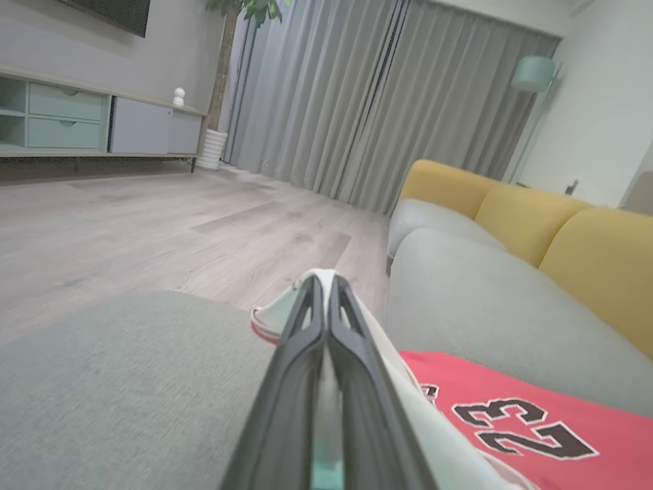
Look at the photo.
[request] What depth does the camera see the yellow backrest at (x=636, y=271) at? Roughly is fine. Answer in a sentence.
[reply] The yellow backrest at (x=636, y=271) lies at roughly 0.9 m from the camera.
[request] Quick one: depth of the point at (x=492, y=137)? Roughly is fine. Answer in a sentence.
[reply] The distance from the camera to the point at (x=492, y=137) comes out to 3.3 m.
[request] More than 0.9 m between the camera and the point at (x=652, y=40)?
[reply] Yes.
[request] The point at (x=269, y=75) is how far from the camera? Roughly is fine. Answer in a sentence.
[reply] Measured from the camera, the point at (x=269, y=75) is 3.6 m away.
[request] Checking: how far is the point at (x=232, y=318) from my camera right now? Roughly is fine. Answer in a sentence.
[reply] The scene depth at the point at (x=232, y=318) is 0.4 m.
